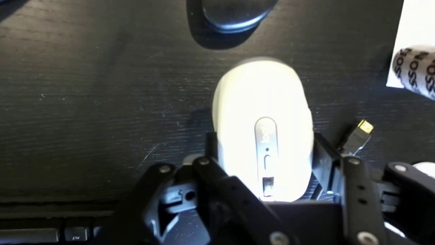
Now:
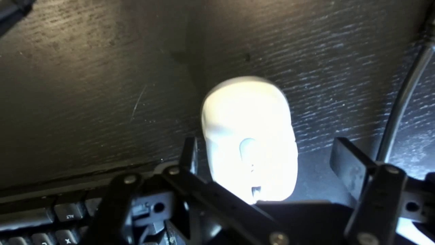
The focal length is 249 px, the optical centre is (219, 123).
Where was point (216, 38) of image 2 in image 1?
hidden
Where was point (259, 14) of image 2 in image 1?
hidden
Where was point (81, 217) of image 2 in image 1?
[85, 239]
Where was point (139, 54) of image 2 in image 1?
[161, 121]
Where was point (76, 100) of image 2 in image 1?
[99, 142]
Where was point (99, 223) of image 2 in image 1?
on the gripper
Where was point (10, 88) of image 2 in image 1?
[43, 121]
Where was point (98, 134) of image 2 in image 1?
[108, 171]
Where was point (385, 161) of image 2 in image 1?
hidden
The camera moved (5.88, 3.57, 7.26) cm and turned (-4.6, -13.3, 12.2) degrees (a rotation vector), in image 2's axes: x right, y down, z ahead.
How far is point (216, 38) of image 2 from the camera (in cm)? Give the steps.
Same point in image 1: hidden, so can't triangulate
Depth ≈ 18.2 cm
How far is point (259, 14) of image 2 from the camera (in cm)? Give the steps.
Same point in image 1: hidden, so can't triangulate
Depth ≈ 17.6 cm
